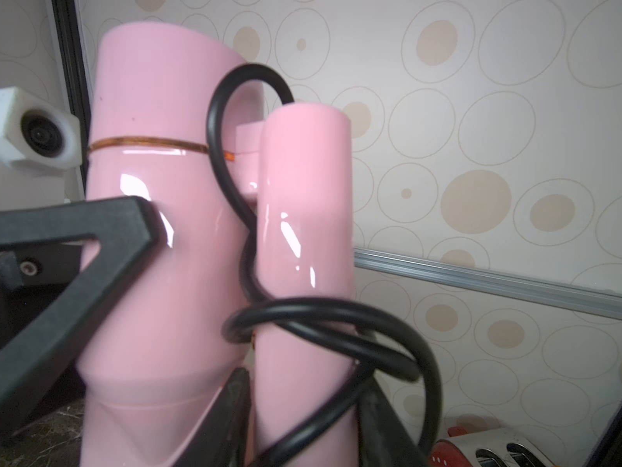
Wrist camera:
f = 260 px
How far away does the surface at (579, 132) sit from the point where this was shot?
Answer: 41 centimeters
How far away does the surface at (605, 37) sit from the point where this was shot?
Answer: 38 centimeters
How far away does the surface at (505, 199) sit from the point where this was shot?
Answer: 46 centimeters
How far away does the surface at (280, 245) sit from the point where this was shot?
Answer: 7 centimeters
